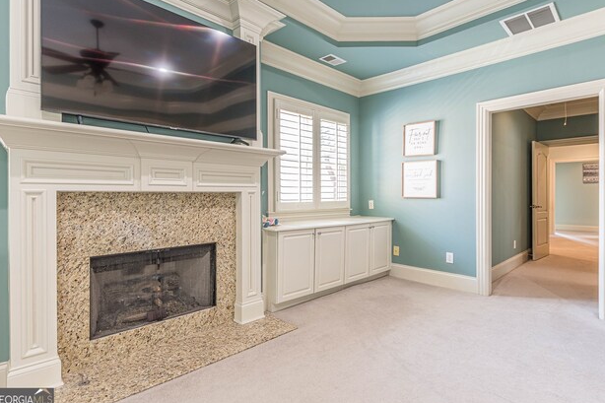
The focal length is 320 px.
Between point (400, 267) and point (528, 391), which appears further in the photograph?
point (400, 267)

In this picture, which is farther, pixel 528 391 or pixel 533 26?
pixel 533 26

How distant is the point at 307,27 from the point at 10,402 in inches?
141

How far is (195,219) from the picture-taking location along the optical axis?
8.67 feet

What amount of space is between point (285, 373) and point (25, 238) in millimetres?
1730

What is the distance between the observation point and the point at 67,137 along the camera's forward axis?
1.90 m

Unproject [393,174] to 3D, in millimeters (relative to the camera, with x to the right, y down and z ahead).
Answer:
(1260, -369, 4403)

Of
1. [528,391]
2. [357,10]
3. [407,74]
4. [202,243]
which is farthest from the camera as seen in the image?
[407,74]

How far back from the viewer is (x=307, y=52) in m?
3.65

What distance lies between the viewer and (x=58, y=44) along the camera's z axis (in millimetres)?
1893

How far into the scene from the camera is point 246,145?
9.41ft

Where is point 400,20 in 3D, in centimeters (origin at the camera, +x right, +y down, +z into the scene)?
(104, -193, 337)

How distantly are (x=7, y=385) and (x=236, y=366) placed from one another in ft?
4.13

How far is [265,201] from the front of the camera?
11.3 feet

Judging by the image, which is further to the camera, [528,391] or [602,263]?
[602,263]

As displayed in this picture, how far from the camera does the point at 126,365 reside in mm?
2147

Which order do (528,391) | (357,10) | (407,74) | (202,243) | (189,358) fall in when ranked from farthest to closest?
1. (407,74)
2. (357,10)
3. (202,243)
4. (189,358)
5. (528,391)

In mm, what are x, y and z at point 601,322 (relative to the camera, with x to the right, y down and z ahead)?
(2683, 1086, 2848)

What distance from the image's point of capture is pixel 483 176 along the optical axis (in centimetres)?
362

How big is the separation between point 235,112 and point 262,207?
108 cm

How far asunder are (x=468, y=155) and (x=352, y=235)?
1.66 m

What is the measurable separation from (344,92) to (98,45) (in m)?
3.13

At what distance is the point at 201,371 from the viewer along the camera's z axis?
2101 millimetres
